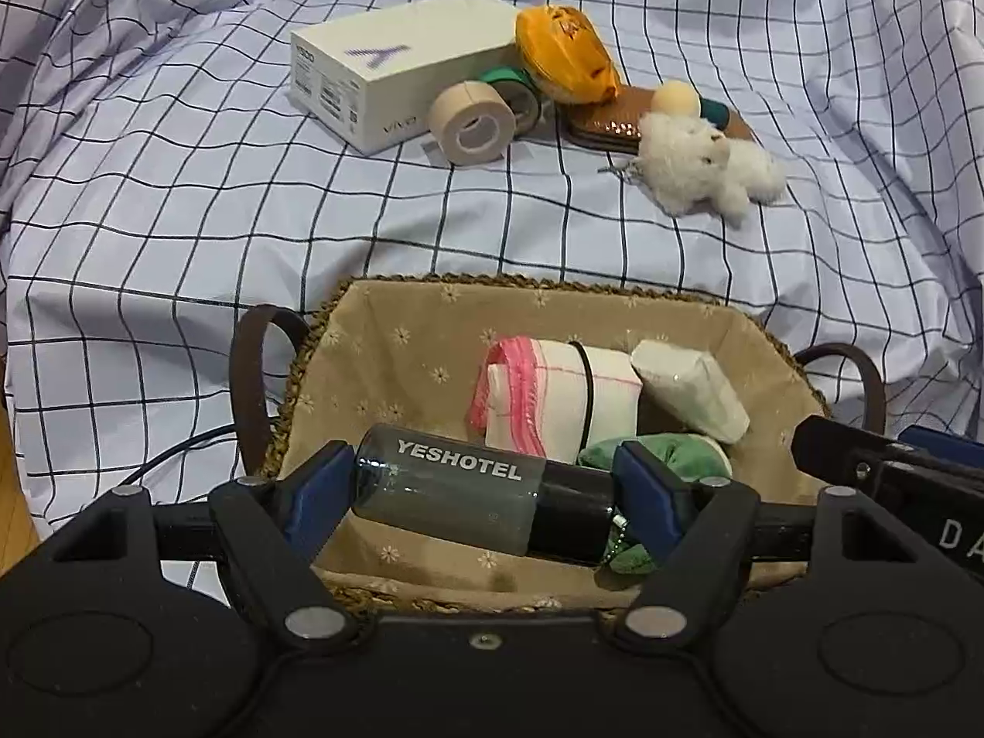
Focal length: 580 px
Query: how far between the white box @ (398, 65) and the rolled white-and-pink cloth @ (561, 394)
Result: 21.1 cm
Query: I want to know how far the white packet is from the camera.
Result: 26.4 cm
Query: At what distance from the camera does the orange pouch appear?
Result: 32.5 cm
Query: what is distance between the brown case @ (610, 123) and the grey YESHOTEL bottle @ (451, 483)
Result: 30.9 cm
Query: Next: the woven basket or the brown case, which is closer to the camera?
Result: the woven basket
